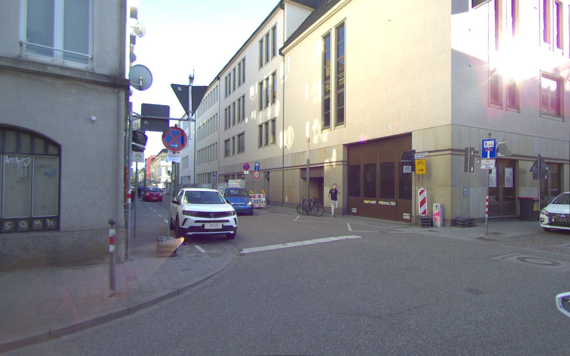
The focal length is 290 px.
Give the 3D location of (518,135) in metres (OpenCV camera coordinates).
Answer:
(11.04, -2.04, 13.97)

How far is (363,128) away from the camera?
52.3ft

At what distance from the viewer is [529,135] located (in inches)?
567

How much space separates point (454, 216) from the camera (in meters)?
11.7

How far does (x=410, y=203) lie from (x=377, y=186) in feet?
8.52

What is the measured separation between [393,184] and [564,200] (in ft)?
21.6

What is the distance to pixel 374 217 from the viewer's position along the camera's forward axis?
1483 centimetres

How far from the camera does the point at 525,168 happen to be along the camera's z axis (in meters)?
14.3

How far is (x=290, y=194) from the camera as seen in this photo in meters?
22.9

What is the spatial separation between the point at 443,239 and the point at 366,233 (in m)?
2.21

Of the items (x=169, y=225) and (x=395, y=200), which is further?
(x=395, y=200)

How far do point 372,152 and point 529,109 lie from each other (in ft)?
25.3

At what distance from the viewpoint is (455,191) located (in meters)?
12.0

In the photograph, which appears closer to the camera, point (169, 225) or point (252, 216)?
point (169, 225)

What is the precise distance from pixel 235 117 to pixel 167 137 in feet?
92.7

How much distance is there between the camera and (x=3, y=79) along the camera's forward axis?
202 inches

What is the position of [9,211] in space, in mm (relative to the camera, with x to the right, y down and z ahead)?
(-5091, 547, 5368)

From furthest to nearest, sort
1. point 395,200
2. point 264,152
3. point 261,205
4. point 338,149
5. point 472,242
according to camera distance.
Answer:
1. point 264,152
2. point 261,205
3. point 338,149
4. point 395,200
5. point 472,242

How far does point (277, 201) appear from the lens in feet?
81.4

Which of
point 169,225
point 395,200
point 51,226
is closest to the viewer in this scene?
point 51,226

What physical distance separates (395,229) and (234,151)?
2671 centimetres

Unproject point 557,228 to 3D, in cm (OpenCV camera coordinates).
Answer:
(1008, 175, 1090)
